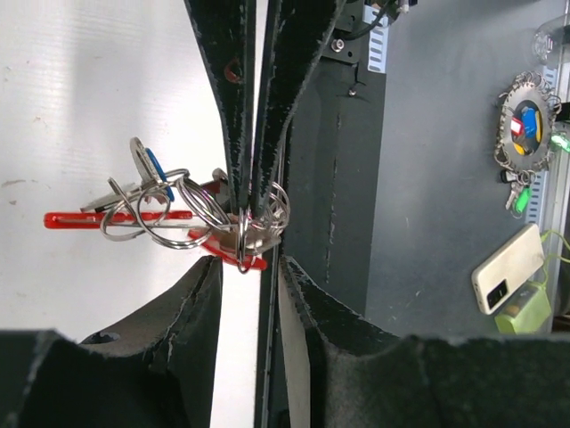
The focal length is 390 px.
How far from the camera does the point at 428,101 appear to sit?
0.529 metres

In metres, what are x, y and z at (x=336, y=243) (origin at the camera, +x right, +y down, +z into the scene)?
(0.060, 0.036, 0.468)

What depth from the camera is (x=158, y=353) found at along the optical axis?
0.187ft

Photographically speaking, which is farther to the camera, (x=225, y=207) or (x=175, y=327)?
(x=225, y=207)

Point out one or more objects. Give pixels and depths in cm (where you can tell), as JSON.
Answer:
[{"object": "table", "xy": [5, 135], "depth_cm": 29.1}, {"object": "keyring", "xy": [165, 218]}]

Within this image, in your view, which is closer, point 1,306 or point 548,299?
point 1,306

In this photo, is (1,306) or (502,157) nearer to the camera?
(1,306)

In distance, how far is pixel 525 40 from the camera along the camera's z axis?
0.619m

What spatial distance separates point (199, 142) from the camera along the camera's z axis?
0.373 m

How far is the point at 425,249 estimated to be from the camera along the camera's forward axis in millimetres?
552

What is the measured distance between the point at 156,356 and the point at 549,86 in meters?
0.786

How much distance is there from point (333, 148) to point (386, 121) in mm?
89

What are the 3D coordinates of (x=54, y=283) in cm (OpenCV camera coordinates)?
(-20.0, 6.0, 31.9)

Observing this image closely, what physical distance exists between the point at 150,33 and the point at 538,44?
0.605m

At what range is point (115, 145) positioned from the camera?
1.097ft

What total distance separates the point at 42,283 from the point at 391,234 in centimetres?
40.1

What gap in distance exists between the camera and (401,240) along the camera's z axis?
0.527 metres

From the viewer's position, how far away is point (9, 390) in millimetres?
29
